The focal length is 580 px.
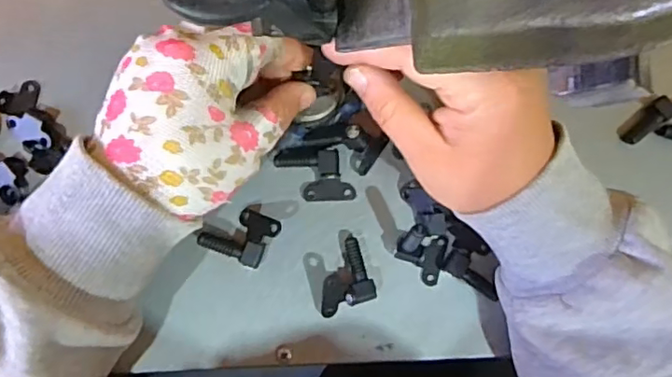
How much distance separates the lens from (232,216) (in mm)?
327

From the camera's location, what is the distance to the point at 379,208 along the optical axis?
0.336 meters

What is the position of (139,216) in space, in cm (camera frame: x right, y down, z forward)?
(-8.2, 1.2, 24.3)

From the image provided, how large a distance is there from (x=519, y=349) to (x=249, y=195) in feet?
0.563

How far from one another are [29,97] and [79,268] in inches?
5.22

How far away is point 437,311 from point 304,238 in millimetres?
87

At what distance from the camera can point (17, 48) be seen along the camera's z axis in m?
0.321

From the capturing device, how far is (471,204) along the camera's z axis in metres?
0.271

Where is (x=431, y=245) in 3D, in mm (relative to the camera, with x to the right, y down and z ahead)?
(55, 33, 337)

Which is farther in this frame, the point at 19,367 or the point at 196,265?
the point at 196,265

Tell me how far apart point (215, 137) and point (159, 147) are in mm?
24

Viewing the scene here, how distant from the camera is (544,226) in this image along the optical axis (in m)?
0.268

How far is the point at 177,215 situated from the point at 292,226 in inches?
3.57

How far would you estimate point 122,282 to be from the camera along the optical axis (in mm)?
253

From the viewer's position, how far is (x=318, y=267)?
330 millimetres

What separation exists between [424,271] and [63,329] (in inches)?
7.46

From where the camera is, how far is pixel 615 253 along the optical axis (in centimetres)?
27.2

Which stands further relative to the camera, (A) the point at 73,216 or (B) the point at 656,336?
(B) the point at 656,336

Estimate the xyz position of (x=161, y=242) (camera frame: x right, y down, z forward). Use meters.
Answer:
(-0.076, 0.023, 0.255)

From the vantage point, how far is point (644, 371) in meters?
0.271

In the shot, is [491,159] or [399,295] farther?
[399,295]

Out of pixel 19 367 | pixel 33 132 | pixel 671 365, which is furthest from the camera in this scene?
pixel 33 132

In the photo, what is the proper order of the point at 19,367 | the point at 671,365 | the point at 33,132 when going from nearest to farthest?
the point at 19,367, the point at 671,365, the point at 33,132
